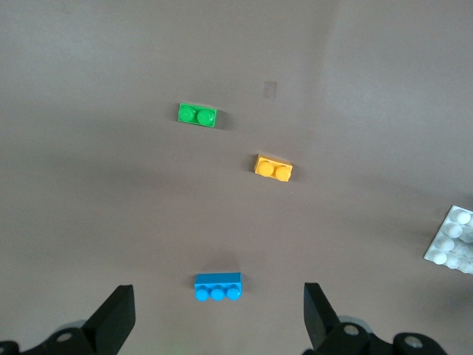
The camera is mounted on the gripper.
[INFO] Image up/down needed from the tool axis for the green brick at [198, 114]: Up
[INFO] the green brick at [198, 114] offset from fingertips along pointing direction: 13.0 inches
[INFO] the green brick at [198, 114] side-to-side offset relative to the gripper: 2.3 inches to the left
[INFO] the blue brick at [218, 287] camera depth: 22.6 inches
